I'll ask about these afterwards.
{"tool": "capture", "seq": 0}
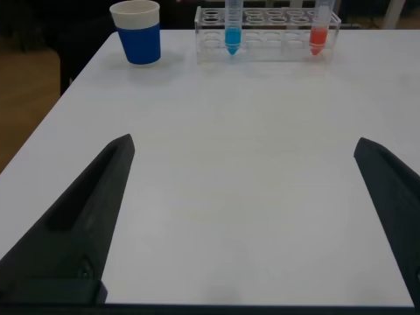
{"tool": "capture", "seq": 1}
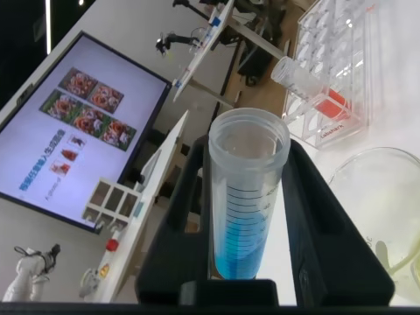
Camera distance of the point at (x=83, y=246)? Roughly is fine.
The point at (x=83, y=246) is at a depth of 108 in.
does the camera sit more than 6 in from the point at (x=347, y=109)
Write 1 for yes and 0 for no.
1
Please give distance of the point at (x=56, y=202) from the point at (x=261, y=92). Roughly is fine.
A string stretched from the point at (x=56, y=202) to the point at (x=261, y=92) would measure 85 in.
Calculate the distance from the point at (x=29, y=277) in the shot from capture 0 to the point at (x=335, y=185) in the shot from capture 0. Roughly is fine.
A straight line from the point at (x=29, y=277) in the shot from capture 0 to the point at (x=335, y=185) in the shot from capture 0 would be 11 in long.
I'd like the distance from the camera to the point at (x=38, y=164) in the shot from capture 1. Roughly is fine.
The point at (x=38, y=164) in the shot from capture 1 has a depth from the camera of 101 in.
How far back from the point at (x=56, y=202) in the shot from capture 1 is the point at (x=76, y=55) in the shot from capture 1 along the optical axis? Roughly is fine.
The distance from the camera to the point at (x=76, y=55) in the shot from capture 1 exceeds that to the point at (x=56, y=202) in the shot from capture 1 by 22 in.
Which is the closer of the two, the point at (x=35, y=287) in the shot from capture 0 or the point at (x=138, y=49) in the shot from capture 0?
Comparing the point at (x=35, y=287) in the shot from capture 0 with the point at (x=138, y=49) in the shot from capture 0, the nearer to the camera is the point at (x=35, y=287) in the shot from capture 0.
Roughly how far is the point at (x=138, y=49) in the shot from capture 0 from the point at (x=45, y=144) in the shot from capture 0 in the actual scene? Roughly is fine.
The 3D distance between the point at (x=138, y=49) in the shot from capture 0 and the point at (x=45, y=144) in the shot from capture 0 comes to 8 in.
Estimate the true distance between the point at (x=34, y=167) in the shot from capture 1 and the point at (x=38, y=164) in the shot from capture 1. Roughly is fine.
Going straight from the point at (x=34, y=167) in the shot from capture 1 to the point at (x=38, y=164) in the shot from capture 1 covers 2 in.
